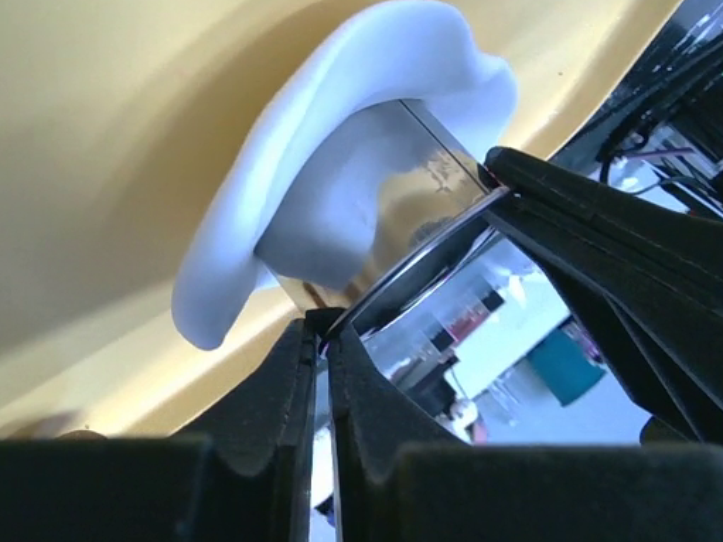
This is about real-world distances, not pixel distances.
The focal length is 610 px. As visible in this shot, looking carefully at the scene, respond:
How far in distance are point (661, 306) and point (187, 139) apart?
0.090m

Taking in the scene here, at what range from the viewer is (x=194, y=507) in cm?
3.4

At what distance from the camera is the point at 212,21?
0.261 feet

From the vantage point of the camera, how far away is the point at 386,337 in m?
0.149

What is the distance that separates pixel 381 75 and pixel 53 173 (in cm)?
6.1

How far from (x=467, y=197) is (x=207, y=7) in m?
0.067

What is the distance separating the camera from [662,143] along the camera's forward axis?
53.3 cm

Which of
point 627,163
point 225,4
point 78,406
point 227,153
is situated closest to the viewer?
point 225,4

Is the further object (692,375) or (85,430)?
(85,430)

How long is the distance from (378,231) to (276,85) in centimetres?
3.7

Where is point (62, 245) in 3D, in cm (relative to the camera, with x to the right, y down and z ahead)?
(-4.9, -0.4, 9.7)

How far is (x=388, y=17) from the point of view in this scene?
96 millimetres

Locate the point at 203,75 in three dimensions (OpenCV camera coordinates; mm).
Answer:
(-23, -28, 87)

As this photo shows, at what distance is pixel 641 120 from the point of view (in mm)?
474

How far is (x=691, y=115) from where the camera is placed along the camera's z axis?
1.653ft

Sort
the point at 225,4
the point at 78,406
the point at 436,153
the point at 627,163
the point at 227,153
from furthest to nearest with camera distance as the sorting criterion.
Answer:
1. the point at 627,163
2. the point at 78,406
3. the point at 436,153
4. the point at 227,153
5. the point at 225,4

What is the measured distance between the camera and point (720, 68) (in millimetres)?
483

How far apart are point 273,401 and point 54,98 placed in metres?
0.051

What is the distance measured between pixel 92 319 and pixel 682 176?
52.1cm

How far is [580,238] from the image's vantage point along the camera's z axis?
0.127m

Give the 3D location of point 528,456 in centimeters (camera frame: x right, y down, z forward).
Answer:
(0.9, 1.0, 3.4)

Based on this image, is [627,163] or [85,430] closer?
[85,430]

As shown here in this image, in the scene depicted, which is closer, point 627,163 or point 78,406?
point 78,406
